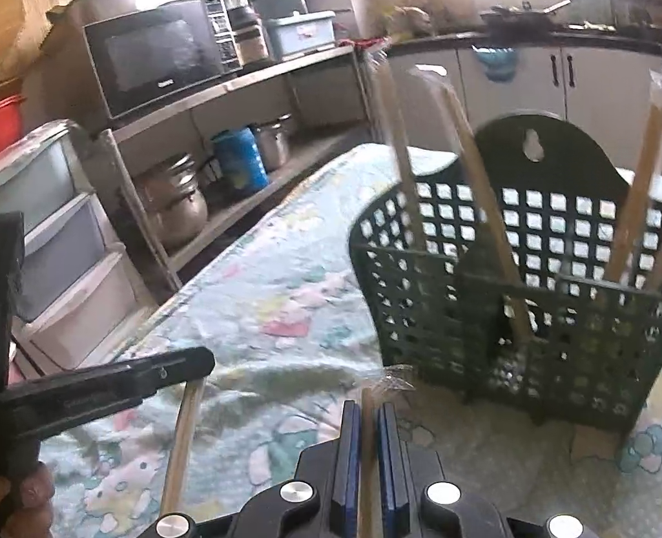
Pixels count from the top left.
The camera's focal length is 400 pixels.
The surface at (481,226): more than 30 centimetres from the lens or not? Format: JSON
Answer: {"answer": false}
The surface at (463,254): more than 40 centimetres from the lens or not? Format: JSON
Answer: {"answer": false}
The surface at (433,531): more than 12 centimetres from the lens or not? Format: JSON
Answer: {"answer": false}
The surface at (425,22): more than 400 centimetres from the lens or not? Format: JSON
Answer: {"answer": false}
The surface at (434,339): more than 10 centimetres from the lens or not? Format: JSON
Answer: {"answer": true}
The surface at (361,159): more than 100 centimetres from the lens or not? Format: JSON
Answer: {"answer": false}
